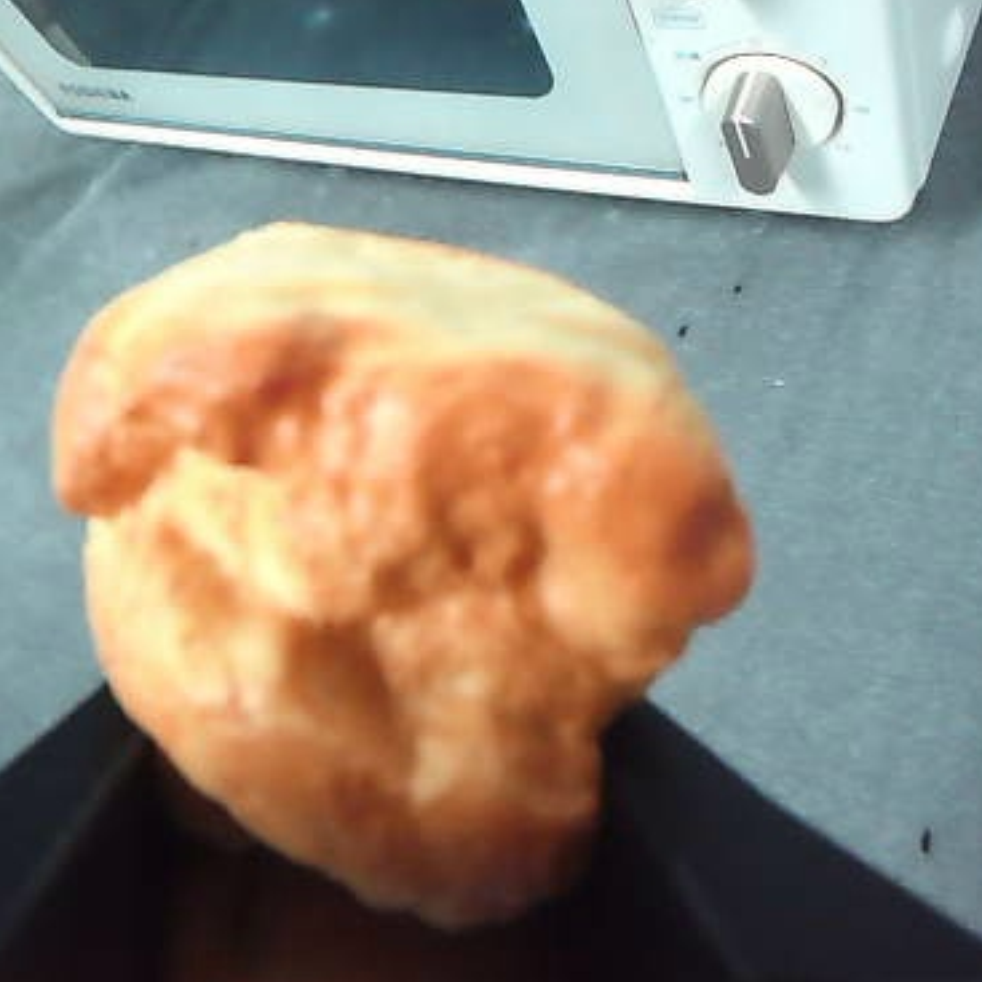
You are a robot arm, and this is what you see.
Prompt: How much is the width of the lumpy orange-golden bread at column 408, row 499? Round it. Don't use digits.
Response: five centimetres

